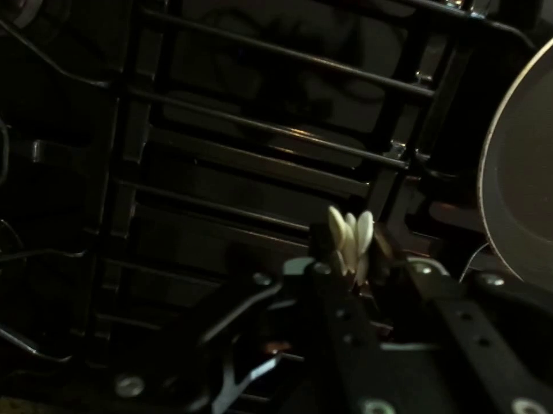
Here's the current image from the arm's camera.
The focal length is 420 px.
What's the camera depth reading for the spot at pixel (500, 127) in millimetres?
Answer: 280 millimeters from the camera.
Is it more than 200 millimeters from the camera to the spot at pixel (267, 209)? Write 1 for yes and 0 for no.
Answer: 1
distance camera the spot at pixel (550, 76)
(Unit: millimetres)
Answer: Estimated at 277 millimeters.
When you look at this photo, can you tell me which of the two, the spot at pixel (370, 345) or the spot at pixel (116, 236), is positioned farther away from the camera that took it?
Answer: I think the spot at pixel (116, 236).
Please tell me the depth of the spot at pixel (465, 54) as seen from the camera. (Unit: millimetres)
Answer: Around 299 millimeters.
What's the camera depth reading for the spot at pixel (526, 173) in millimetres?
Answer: Estimated at 299 millimeters.
